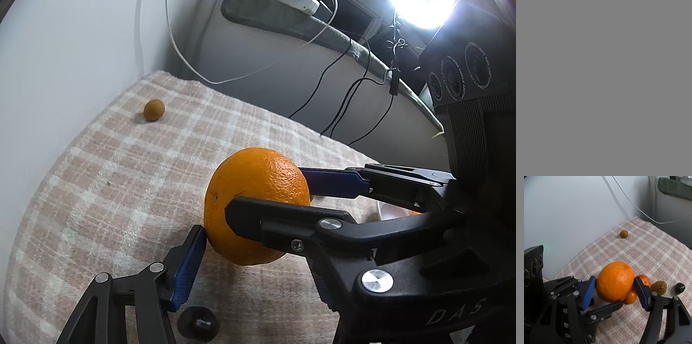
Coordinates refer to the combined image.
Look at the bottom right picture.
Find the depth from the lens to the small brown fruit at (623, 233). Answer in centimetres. around 24.0 cm
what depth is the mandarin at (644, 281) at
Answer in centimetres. around 13.4 cm
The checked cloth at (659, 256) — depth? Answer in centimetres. around 17.7 cm
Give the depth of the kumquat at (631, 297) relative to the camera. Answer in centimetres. around 13.4 cm
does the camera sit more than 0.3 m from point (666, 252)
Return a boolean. false
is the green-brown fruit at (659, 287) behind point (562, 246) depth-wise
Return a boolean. false
